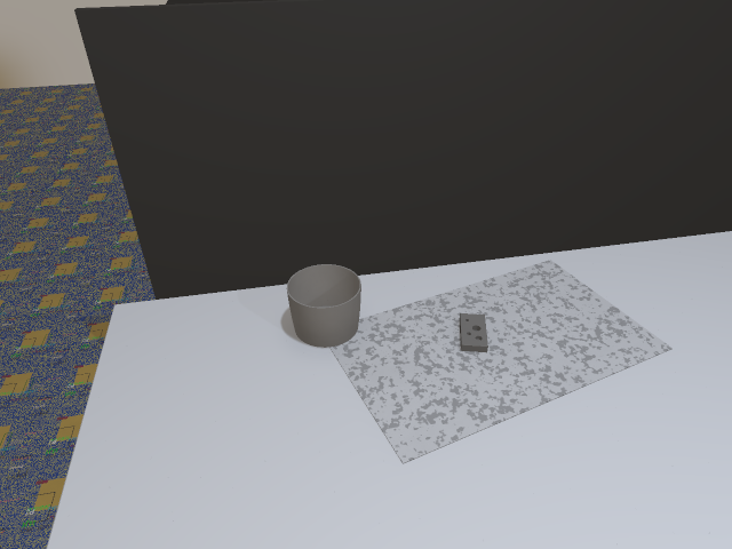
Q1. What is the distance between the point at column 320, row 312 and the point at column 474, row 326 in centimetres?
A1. 25.0

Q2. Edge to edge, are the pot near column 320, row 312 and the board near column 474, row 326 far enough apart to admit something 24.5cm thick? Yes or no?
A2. no

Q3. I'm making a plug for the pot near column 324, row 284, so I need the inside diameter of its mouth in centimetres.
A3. 11.1

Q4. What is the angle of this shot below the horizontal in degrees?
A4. 35

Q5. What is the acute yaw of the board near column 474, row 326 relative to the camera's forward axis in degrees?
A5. 6

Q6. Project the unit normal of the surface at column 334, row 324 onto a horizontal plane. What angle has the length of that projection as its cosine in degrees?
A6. 4

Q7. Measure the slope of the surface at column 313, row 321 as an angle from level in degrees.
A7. 87

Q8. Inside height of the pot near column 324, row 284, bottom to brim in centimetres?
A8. 8.0

